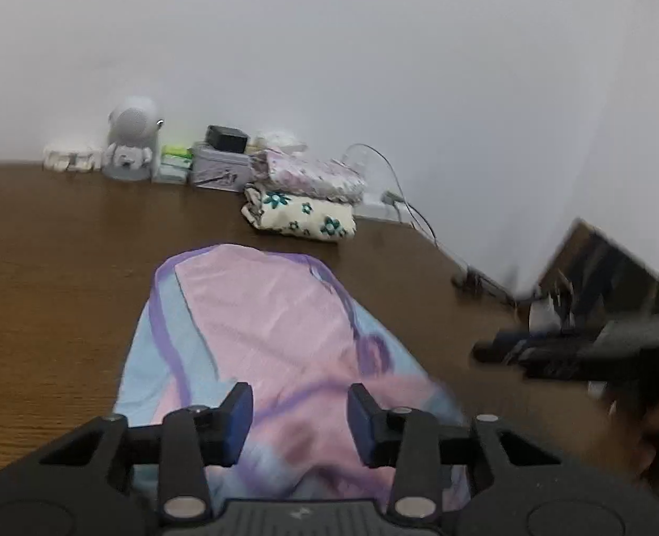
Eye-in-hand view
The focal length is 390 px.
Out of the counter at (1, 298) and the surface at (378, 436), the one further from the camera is the counter at (1, 298).
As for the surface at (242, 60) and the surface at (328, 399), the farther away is the surface at (242, 60).
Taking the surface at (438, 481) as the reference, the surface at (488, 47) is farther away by 27 inches.
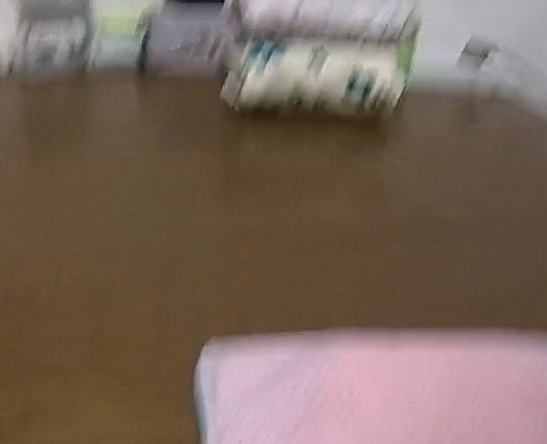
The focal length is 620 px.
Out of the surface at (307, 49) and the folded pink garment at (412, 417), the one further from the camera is the surface at (307, 49).
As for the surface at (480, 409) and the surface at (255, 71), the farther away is the surface at (255, 71).
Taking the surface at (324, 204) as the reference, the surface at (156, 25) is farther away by 10 inches.
